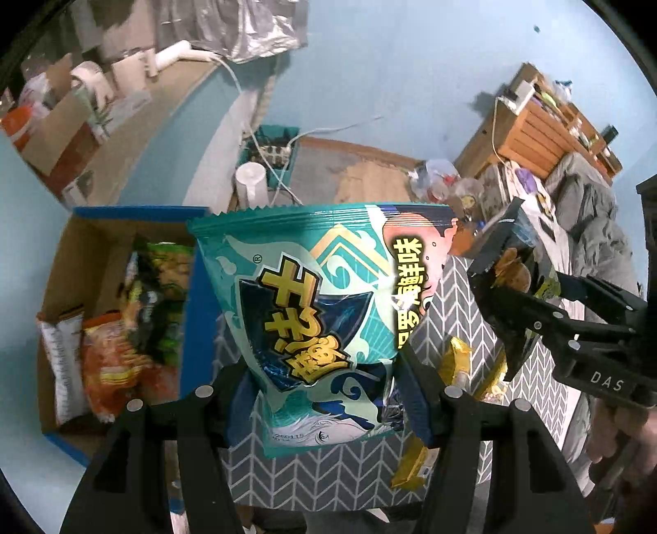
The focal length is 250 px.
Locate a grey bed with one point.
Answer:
(596, 230)

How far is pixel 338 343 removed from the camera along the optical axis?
8.9 centimetres

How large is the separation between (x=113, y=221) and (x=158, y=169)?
31.9 cm

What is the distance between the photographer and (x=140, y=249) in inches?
8.30

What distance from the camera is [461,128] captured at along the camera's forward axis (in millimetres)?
1056

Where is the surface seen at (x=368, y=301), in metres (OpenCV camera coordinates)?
(0.015, 0.009, 0.087)

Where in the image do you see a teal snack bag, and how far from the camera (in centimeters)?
[320,304], 8.4 centimeters

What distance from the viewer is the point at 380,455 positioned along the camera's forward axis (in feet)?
0.862

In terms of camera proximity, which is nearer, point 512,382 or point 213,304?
point 213,304

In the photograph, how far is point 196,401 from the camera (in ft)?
0.220

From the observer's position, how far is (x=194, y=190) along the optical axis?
692mm

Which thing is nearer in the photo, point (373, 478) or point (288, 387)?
point (288, 387)

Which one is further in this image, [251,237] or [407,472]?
[407,472]

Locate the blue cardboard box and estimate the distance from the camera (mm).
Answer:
(197, 312), 212 mm

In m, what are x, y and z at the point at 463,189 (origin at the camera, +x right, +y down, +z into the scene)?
(0.685, -0.431, 1.068)

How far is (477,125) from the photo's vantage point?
100.5cm

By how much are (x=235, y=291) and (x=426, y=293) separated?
69 mm

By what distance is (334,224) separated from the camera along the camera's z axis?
80mm

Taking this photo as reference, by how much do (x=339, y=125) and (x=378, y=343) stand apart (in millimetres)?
1371

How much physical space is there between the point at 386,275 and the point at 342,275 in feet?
0.051
